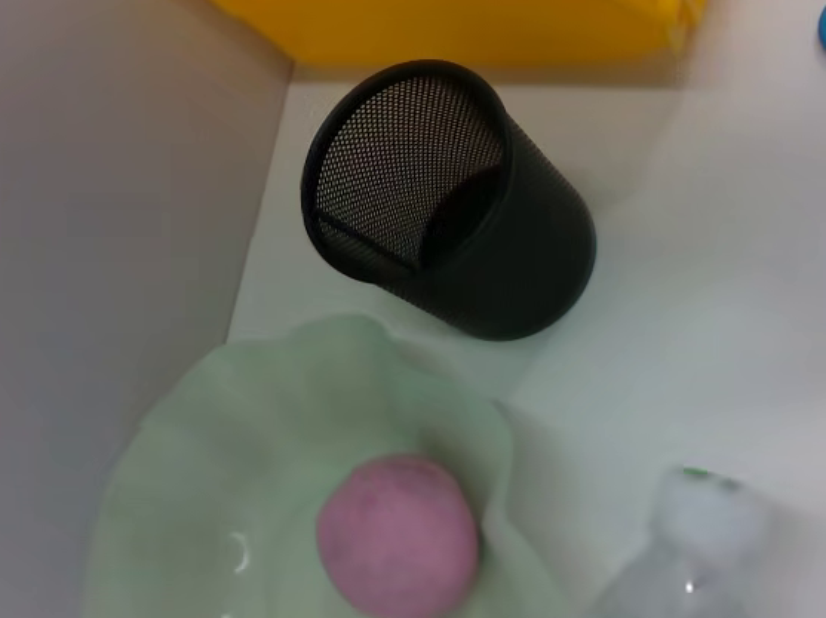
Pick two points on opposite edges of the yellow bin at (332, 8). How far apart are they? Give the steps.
Physical span ~ 20.7 cm
Edges: (226, 8), (700, 8)
Span in pixels = 700 - 226 = 474 px
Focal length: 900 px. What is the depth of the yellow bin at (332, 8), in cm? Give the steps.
Depth = focal length * physical span / span in pixels = 900 * 20.7 / 474 = 39.3 cm
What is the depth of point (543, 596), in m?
0.311
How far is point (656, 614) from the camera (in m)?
0.334
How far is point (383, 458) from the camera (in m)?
0.361
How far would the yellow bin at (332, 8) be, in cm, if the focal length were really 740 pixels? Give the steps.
Depth = focal length * physical span / span in pixels = 740 * 20.7 / 474 = 32.3 cm
